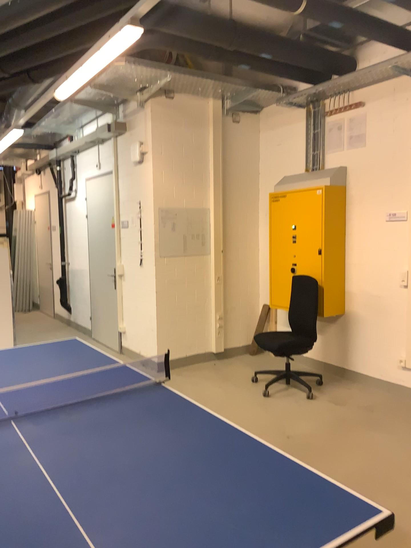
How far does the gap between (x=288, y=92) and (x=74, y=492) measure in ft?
14.4

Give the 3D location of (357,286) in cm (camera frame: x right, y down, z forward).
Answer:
(151, 19, 451)

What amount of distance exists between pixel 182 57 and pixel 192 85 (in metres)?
0.88

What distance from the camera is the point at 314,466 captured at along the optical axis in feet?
9.90

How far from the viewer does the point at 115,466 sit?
5.19ft

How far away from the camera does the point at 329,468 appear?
2.98m

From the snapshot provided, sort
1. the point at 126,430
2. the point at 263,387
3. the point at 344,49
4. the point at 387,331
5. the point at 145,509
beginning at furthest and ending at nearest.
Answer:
the point at 263,387, the point at 387,331, the point at 344,49, the point at 126,430, the point at 145,509

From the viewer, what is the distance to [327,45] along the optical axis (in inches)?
150

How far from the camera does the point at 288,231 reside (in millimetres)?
4789

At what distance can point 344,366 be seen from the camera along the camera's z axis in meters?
4.79

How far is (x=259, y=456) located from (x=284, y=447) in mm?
1817

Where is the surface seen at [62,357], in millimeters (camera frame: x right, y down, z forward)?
(-937, 589, 3002)

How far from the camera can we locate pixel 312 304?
14.6ft

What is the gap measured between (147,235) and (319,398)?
94.2 inches

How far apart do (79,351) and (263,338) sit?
1.89 meters

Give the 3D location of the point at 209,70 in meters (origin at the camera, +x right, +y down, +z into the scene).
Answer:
(0.05, -1.79, 4.15)

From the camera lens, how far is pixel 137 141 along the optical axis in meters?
4.91

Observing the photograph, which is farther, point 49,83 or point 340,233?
point 340,233

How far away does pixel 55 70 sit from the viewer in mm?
3879

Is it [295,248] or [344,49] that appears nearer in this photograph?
[344,49]

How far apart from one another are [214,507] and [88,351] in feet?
6.53

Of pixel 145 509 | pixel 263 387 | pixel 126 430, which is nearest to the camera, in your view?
pixel 145 509
